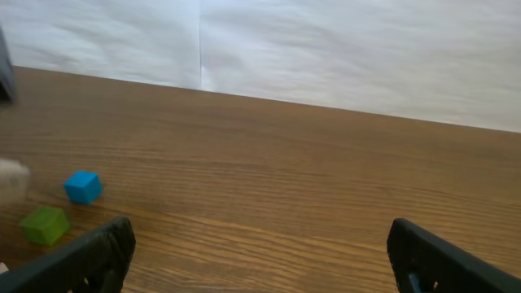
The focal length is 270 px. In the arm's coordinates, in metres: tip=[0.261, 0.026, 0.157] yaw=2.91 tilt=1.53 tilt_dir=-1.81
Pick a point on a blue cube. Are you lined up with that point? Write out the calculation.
Blue cube: at (84, 188)
Going straight down, the gripper lands: below the picture
Error right in the picture ~ -0.200 m
Error up in the picture ~ 0.171 m
Picture right, in the arm's axes = (cos(yaw), sin(yaw)) = (cos(2.91), sin(2.91)) = (-0.973, 0.230)
Picture up, in the arm's axes = (-sin(yaw), cos(yaw)) = (-0.230, -0.973)
Move = error right * picture right + error up * picture up = -0.200 * (-0.973, 0.230) + 0.171 * (-0.230, -0.973) = (0.155, -0.212) m
Goal = tip + move = (0.261, 0.026) + (0.155, -0.212) = (0.416, -0.186) m
Length of the move = sqrt(0.155**2 + (-0.212)**2) = 0.263 m
Lined up (within 0.02 m)? 0.263 >= 0.02, so no
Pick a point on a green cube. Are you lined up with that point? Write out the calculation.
Green cube: at (44, 225)
Going straight down, the gripper lands: below the picture
Error right in the picture ~ -0.202 m
Error up in the picture ~ 0.110 m
Picture right, in the arm's axes = (cos(yaw), sin(yaw)) = (cos(2.91), sin(2.91)) = (-0.973, 0.230)
Picture up, in the arm's axes = (-sin(yaw), cos(yaw)) = (-0.230, -0.973)
Move = error right * picture right + error up * picture up = -0.202 * (-0.973, 0.230) + 0.110 * (-0.230, -0.973) = (0.171, -0.153) m
Goal = tip + move = (0.261, 0.026) + (0.171, -0.153) = (0.432, -0.127) m
Length of the move = sqrt(0.171**2 + (-0.153)**2) = 0.229 m
Lined up (within 0.02 m)? 0.229 >= 0.02, so no
